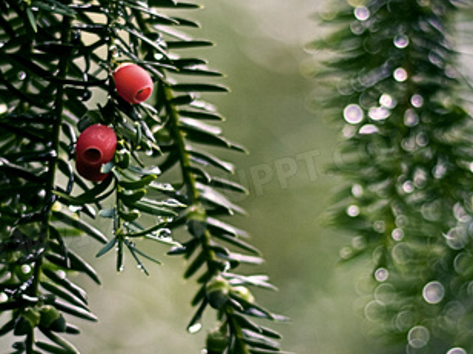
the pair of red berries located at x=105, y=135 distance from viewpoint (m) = 0.246
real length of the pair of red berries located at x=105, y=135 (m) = 0.027
